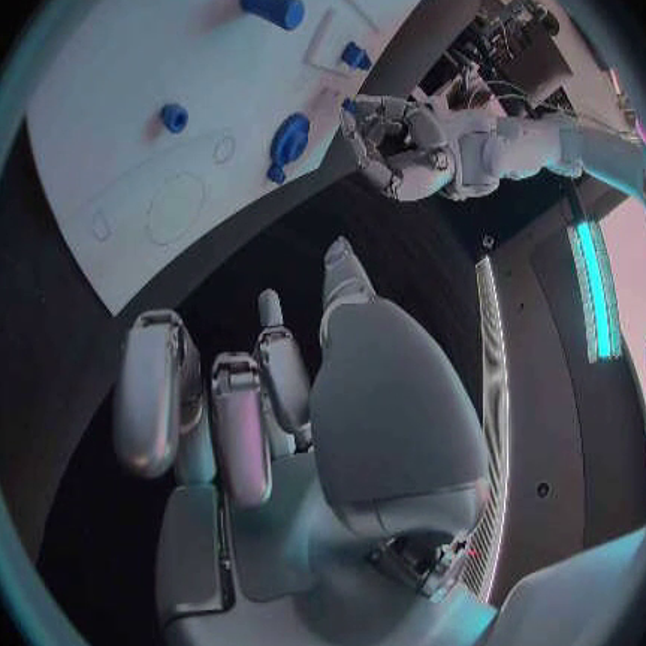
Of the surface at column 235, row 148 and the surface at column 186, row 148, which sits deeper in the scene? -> the surface at column 235, row 148
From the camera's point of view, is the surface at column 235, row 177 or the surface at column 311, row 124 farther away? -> the surface at column 311, row 124
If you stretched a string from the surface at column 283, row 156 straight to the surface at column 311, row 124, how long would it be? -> 2.7 in
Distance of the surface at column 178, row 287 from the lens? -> 9.4 in
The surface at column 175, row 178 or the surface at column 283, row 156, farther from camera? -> the surface at column 283, row 156
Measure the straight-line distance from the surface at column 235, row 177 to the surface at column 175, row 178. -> 3.2 in
